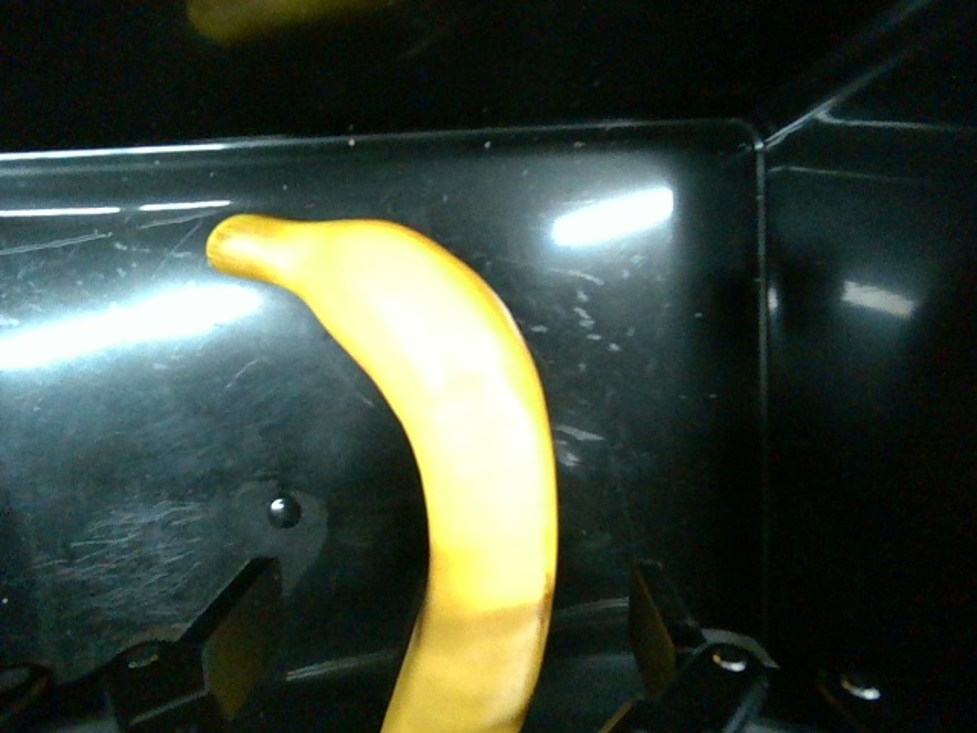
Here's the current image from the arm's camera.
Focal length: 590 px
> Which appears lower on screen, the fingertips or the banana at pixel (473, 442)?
In the image, the fingertips appear lower than the banana at pixel (473, 442).
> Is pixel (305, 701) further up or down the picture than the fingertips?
In the picture, pixel (305, 701) appears further down.
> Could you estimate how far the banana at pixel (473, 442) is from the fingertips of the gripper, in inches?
2 inches in a straight line.
